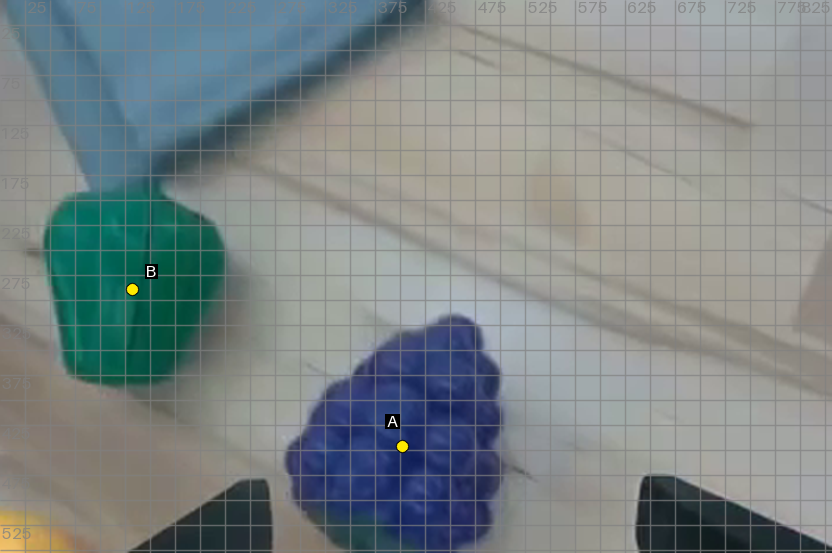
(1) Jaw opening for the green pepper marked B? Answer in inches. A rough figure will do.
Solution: 2 inches.
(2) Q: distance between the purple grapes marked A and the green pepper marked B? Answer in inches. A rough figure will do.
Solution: 3 inches.
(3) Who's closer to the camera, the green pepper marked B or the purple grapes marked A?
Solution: The purple grapes.
